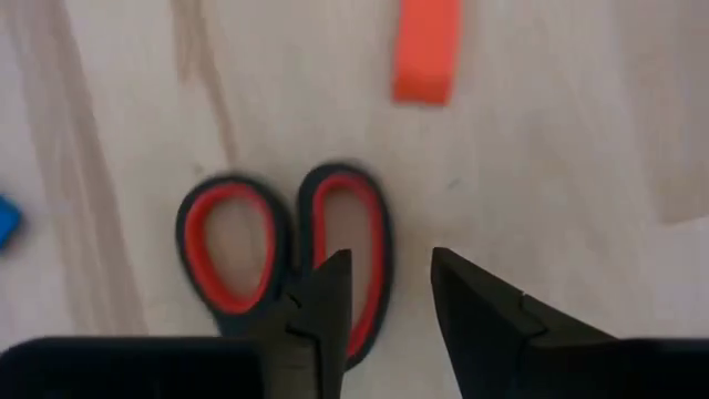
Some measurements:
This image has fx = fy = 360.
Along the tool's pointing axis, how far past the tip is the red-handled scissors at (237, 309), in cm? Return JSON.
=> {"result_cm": 0.6}
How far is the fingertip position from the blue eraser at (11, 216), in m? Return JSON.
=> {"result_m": 0.134}
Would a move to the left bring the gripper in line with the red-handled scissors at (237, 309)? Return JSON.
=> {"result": true}
